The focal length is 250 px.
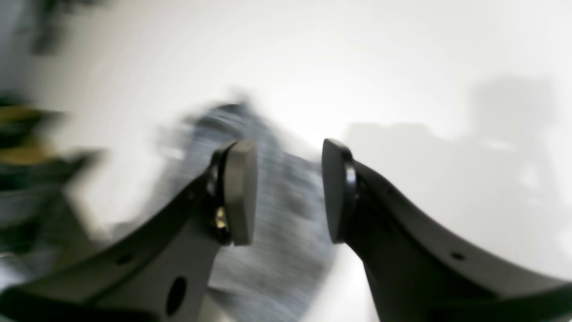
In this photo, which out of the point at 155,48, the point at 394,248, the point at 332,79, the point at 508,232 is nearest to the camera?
the point at 394,248

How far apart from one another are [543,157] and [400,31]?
13.3 cm

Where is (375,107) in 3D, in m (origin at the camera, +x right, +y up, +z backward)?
(0.072, 0.044, -0.200)

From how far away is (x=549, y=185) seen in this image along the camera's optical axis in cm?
14.5

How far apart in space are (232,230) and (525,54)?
0.701 feet

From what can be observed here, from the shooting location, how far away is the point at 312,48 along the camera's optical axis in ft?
0.777

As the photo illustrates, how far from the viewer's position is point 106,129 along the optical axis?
391mm

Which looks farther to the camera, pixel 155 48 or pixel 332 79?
pixel 155 48

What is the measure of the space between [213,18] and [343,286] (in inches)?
13.50

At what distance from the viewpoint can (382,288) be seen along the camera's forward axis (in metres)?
0.072

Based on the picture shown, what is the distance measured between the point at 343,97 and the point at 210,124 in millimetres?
156

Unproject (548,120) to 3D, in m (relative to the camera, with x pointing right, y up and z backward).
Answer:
(0.162, 0.026, -0.150)

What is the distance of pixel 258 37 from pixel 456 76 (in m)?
0.197

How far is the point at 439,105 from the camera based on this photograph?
17.9cm

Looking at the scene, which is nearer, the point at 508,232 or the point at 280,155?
the point at 508,232

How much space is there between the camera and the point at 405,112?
0.190 m

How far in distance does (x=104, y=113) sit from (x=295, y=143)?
35.7 centimetres

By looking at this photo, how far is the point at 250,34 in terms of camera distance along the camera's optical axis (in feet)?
0.918

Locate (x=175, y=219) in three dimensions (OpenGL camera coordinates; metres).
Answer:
(-0.031, -0.016, -0.069)

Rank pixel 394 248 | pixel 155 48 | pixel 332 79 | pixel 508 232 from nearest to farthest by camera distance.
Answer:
pixel 394 248 < pixel 508 232 < pixel 332 79 < pixel 155 48

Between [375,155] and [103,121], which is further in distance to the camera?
[103,121]

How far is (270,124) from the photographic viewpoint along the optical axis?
0.808 ft

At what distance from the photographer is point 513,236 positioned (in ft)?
0.491
